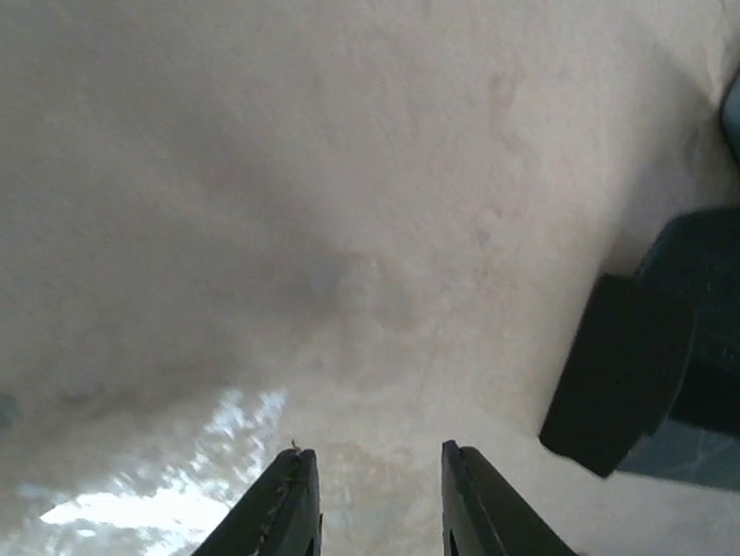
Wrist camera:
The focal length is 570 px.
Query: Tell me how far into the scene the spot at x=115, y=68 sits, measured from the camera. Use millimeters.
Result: The depth is 90 millimeters.
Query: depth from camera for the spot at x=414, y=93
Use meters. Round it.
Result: Approximately 0.12 meters.
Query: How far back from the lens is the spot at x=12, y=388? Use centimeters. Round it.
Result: 9 centimeters from the camera.
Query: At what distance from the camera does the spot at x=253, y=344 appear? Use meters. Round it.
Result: Close to 0.11 meters.
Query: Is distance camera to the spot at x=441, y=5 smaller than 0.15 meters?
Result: yes
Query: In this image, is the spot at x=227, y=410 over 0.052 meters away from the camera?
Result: yes
